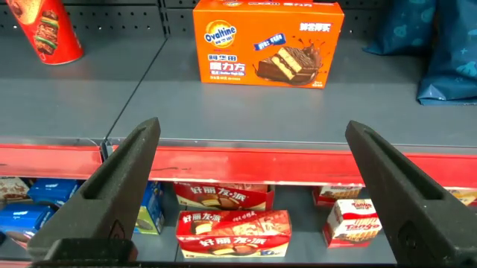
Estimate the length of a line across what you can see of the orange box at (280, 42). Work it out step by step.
Physical size ≈ 17.0 cm
Edge pixels: (196, 38), (335, 45)
Size in pixels = √((335 − 196)² + (45 − 38)²) = 139 px
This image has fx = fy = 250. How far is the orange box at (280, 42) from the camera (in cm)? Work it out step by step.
Depth = focal length × physical size / size in pixels = 250 × 17.0 / 139 = 30.6 cm
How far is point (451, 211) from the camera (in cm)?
7.2
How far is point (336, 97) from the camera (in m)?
0.319
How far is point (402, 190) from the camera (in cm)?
8.1
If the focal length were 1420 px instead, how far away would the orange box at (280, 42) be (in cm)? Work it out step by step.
Depth = focal length × physical size / size in pixels = 1420 × 17.0 / 139 = 173.7 cm
